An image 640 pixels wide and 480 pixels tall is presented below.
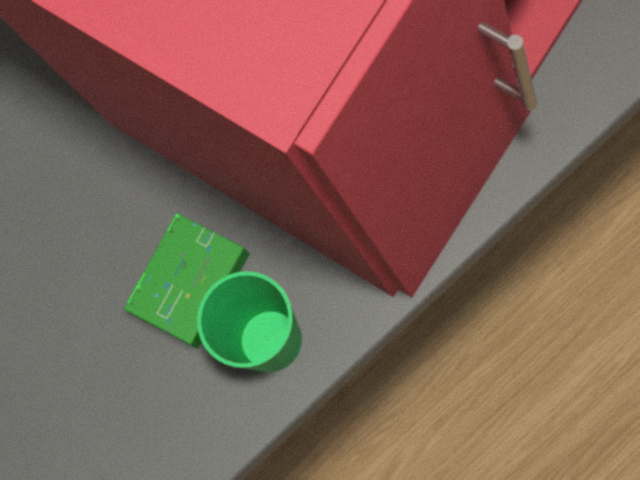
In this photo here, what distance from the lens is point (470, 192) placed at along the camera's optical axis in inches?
62.90

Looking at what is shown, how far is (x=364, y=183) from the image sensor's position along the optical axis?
1298 millimetres

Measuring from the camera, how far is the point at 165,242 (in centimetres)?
164.2

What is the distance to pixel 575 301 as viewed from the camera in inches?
89.22

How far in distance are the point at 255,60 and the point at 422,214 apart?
1.134ft

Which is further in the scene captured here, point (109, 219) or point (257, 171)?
point (109, 219)

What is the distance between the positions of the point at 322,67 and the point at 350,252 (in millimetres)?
337

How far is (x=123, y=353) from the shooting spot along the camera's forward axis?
65.20 inches

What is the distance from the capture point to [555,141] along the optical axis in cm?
162.9

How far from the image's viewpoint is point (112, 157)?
1697 mm

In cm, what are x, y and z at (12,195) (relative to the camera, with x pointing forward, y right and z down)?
(170.6, -27.6, -4.0)

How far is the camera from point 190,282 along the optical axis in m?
1.630

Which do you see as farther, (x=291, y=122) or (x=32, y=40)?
(x=32, y=40)

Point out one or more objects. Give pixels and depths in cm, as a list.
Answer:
- cup (249, 323): 163.8 cm

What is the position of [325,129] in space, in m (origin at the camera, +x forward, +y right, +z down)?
(1.163, 0.003, -0.068)

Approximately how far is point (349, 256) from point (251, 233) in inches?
6.37

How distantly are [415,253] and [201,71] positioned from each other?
404 millimetres
